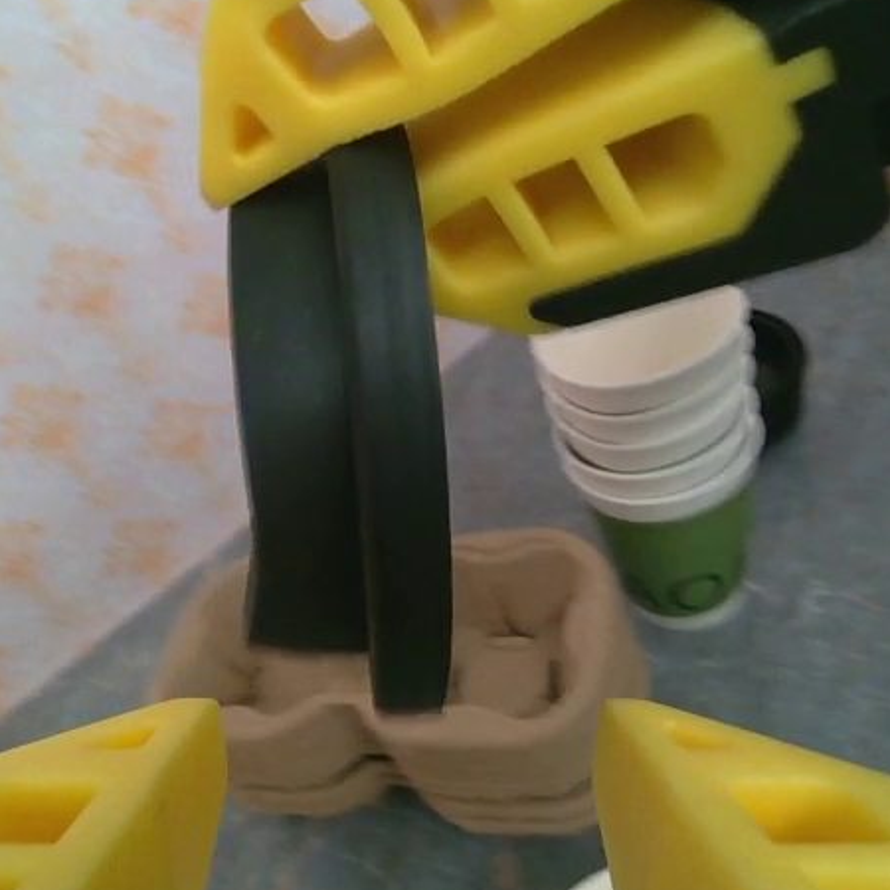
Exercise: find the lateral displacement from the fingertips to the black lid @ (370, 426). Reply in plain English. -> 0.4 centimeters left, approximately.
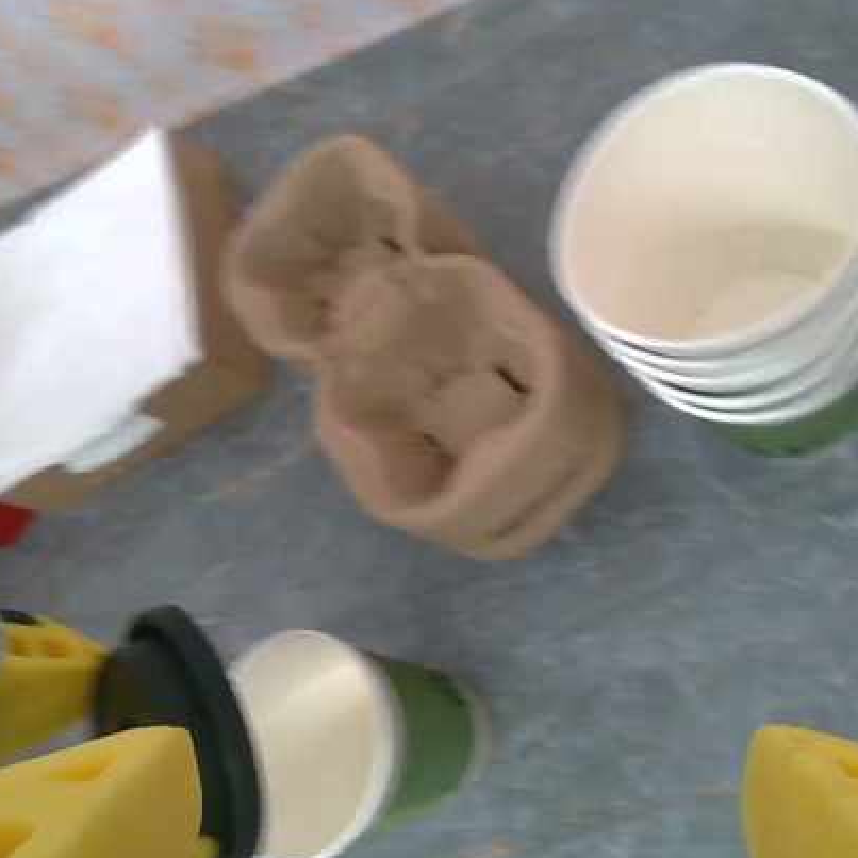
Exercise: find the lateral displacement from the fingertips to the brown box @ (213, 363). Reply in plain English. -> 15.2 centimeters left, approximately.
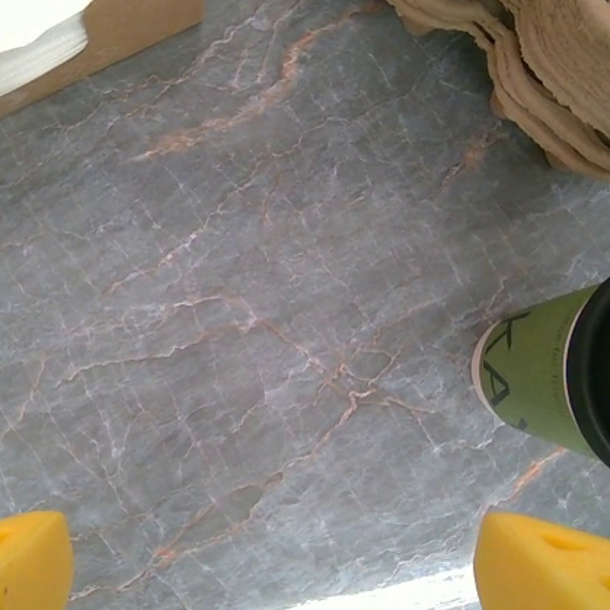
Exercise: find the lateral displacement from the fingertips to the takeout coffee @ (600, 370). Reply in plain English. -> 11.6 centimeters right, approximately.
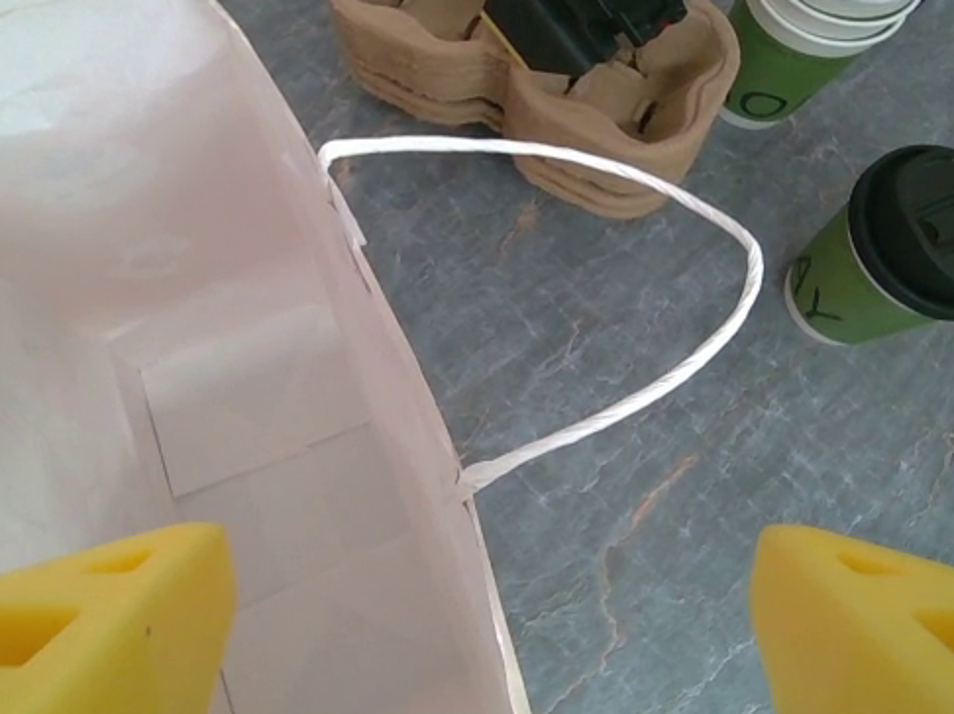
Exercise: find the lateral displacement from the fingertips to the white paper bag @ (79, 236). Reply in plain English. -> 14.5 centimeters left, approximately.
